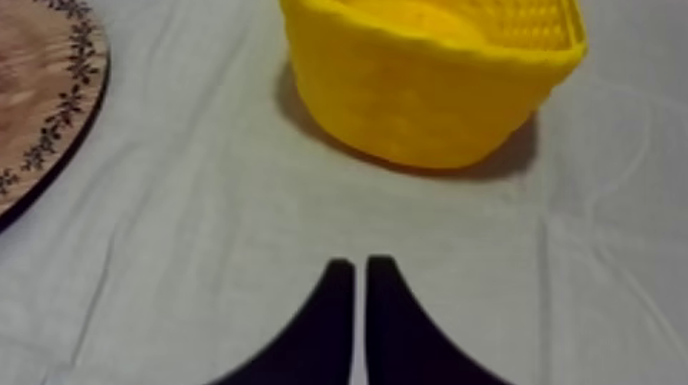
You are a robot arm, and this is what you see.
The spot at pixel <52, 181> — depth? The depth is 30.6 centimeters.
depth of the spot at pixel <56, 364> Estimated at 24.0 centimeters.
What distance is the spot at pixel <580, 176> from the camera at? I'd estimate 36.9 centimeters.
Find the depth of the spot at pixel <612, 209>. Roughly 35.4 centimeters from the viewpoint.
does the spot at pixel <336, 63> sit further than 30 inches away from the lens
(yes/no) no
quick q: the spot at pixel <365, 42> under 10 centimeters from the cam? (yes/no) no
